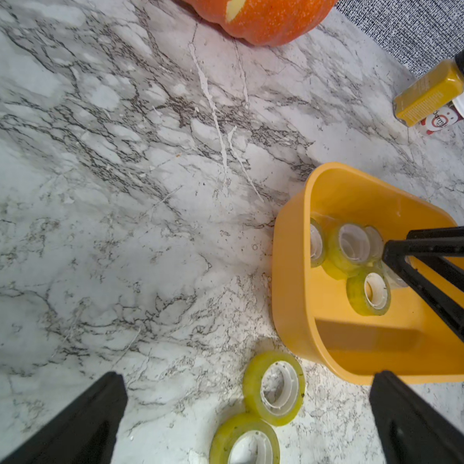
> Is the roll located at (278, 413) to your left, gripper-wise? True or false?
False
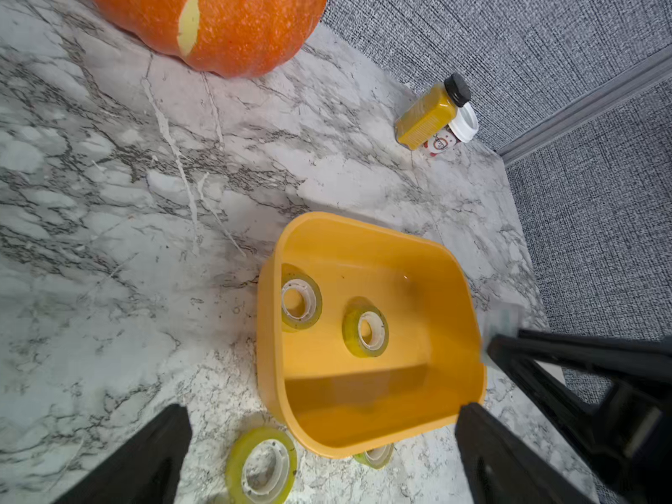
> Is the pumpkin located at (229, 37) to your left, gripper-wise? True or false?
True
